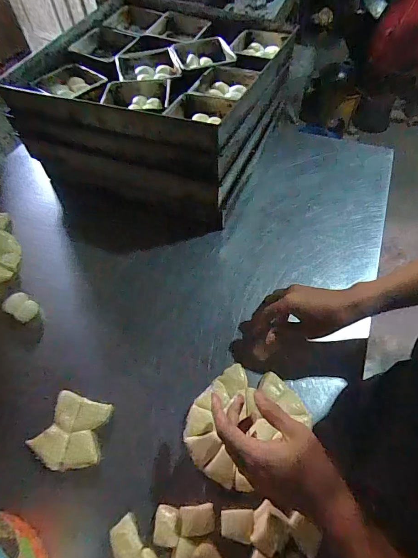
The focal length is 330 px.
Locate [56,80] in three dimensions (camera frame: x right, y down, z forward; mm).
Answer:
(-308, -401, 664)

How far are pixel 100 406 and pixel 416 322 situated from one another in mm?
484

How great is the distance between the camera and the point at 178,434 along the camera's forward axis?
1.534 feet

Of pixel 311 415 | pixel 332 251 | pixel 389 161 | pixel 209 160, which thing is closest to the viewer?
pixel 311 415

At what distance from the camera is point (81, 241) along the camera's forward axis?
66.2 cm

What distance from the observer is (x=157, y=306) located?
1.936 feet

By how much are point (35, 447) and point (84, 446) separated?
6.6 cm

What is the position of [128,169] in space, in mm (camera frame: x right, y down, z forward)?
(-154, -210, 630)

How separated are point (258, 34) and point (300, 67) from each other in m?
1.847

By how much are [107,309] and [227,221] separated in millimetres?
284

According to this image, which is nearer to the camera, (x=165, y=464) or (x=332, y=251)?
(x=165, y=464)

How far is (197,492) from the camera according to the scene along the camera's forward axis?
429mm

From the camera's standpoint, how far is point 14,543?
1.180 feet

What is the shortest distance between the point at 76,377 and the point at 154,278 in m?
0.204

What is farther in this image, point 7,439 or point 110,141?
point 110,141

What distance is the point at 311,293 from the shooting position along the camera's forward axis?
1.500 ft

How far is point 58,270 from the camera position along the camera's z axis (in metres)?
0.626

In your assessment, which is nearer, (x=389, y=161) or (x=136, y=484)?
(x=136, y=484)

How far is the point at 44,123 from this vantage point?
2.033ft

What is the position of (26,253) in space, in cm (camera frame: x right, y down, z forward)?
(-35.5, -5.1, 65.9)

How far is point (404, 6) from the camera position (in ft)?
6.634

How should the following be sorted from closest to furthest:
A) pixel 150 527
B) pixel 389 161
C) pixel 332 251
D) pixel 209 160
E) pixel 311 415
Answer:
pixel 150 527 < pixel 311 415 < pixel 209 160 < pixel 332 251 < pixel 389 161

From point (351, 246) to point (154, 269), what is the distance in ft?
1.252
